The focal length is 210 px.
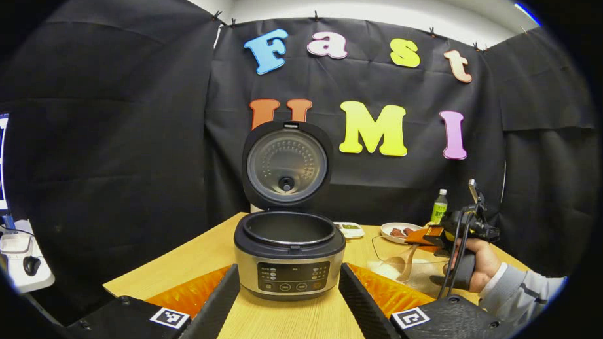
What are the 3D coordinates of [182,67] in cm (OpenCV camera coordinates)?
(-57.2, -56.9, 77.4)

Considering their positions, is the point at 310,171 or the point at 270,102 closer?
the point at 310,171

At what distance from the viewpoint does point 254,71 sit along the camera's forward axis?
97.5 cm

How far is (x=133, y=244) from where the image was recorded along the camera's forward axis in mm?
611

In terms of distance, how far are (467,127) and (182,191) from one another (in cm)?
149.3

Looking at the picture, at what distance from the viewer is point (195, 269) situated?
1.236 feet

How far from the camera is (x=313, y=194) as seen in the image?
502 mm

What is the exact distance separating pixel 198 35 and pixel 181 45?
152mm

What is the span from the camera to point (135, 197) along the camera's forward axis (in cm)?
64.2

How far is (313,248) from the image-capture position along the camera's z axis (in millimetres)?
320

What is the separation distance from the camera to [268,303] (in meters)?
0.30

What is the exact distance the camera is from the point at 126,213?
602 mm

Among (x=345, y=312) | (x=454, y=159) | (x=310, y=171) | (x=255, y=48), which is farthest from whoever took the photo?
(x=255, y=48)

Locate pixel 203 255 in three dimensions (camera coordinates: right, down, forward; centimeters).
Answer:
(-25.7, 25.3, 45.7)

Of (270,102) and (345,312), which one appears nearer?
(345,312)

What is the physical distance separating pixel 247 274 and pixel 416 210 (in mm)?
909

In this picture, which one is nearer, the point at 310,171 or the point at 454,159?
the point at 310,171

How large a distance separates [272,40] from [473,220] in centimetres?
125.7

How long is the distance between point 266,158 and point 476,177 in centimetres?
113.3

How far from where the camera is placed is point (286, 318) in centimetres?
26.5

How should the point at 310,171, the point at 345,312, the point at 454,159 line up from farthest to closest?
1. the point at 454,159
2. the point at 310,171
3. the point at 345,312

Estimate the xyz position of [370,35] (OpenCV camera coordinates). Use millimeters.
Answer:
(400, -886, 913)

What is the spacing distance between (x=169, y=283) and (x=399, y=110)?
1159mm
